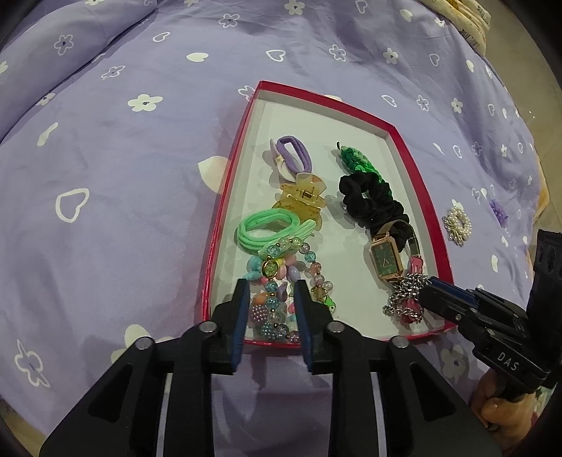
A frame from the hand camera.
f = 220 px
Please estimate how far the black scrunchie at (368, 200) lies from the red-rimmed tray at (225, 197). I need it in meters.
~0.125 m
checking depth order, the silver butterfly at (456, 225) or the black scrunchie at (368, 200) nearer the camera?
the black scrunchie
Compute the depth of the gold watch at (386, 262) in camera coordinates. I need it in meters.
~0.158 m
how far is the spot at (281, 355) from the silver butterfly at (456, 225) in real life
I need it in meters.
~0.297 m
Less than 0.07 m between the lens and the spot at (394, 265)?
no
The red-rimmed tray at (225, 197) or the green braid at (358, 162): which one is nearer the camera?
the red-rimmed tray
how much deeper in the frame is the spot at (236, 132) than the spot at (427, 319)
I need it in meters.
~0.052 m
